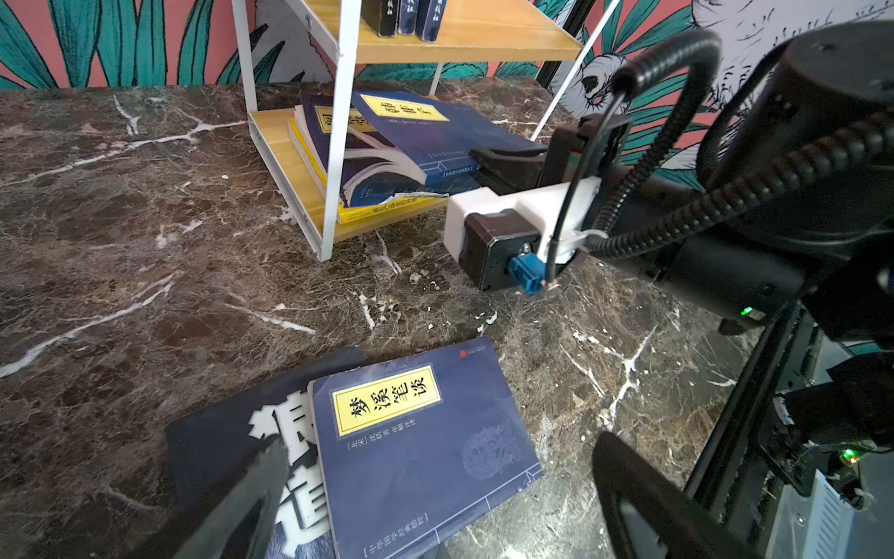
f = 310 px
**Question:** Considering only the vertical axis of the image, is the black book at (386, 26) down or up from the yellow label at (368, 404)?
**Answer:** up

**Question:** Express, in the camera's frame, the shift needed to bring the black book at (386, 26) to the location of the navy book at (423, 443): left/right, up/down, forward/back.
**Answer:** right: 2.1 centimeters, down: 28.1 centimeters and forward: 5.9 centimeters

